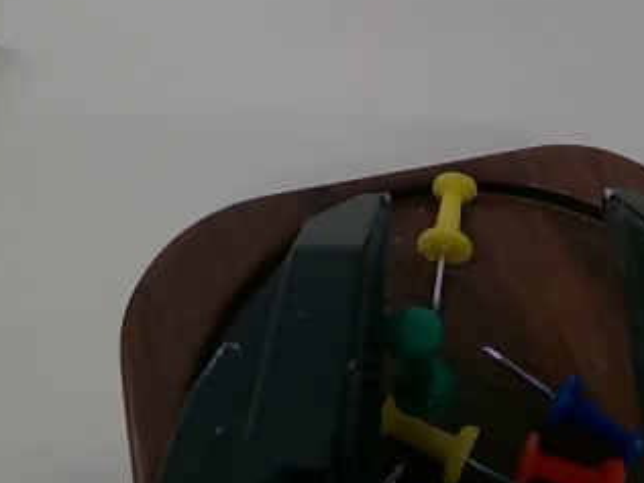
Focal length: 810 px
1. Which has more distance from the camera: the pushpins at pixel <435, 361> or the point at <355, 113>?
The farther one is the point at <355, 113>.
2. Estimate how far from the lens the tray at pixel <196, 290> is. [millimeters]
I'd say 119 millimeters.
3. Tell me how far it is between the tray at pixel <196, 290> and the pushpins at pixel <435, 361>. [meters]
It's about 0.036 meters.
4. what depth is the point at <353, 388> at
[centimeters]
Depth: 6.6 centimeters.
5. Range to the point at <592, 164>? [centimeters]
Maybe 13.8 centimeters.
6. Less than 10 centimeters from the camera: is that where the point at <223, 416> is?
Yes.
